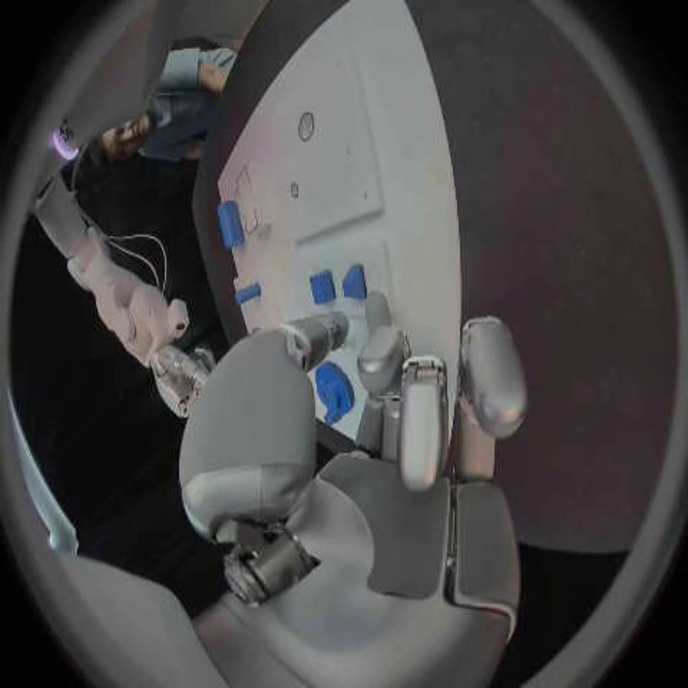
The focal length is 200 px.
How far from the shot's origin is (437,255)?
121mm

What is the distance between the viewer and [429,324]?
0.144 metres

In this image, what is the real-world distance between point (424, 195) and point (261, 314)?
0.961 ft

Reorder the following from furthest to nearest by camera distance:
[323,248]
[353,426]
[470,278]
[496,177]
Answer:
[353,426]
[323,248]
[470,278]
[496,177]

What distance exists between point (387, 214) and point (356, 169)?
37 millimetres

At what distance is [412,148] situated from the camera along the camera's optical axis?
0.101 meters

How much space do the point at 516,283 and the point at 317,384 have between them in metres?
0.223

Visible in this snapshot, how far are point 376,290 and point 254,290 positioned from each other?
195 mm

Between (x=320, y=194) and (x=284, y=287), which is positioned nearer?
(x=320, y=194)

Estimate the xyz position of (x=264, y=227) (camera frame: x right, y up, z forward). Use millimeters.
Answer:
(-106, 121, 220)

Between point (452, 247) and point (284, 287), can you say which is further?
point (284, 287)

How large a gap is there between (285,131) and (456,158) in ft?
0.543

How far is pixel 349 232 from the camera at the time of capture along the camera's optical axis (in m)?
0.158

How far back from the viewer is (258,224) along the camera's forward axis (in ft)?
0.685

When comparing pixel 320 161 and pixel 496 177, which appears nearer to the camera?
pixel 496 177

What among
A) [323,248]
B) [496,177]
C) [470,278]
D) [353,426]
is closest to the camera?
[496,177]

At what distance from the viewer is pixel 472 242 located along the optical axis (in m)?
0.104

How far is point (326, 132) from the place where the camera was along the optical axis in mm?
125

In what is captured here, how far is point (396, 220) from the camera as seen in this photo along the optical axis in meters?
0.129

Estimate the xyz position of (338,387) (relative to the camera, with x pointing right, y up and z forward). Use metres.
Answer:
(-0.009, -0.040, 0.225)

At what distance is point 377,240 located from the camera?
14.3 cm

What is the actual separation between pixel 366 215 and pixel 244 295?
0.656 feet

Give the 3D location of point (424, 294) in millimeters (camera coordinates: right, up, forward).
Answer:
(59, 30, 138)
